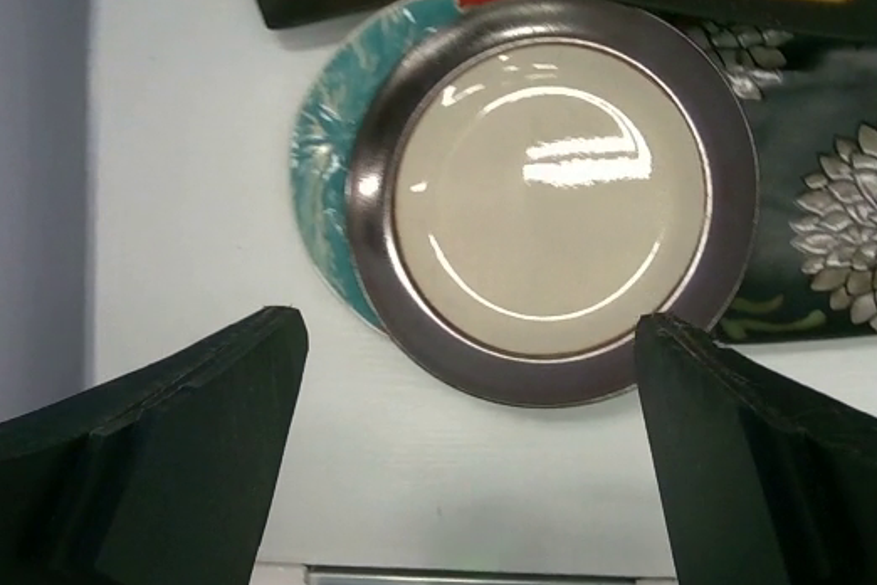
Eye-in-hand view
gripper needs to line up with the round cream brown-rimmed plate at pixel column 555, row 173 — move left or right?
right
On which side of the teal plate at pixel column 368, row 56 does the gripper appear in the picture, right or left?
right
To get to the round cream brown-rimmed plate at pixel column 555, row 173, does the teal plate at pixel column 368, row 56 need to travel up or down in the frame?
down
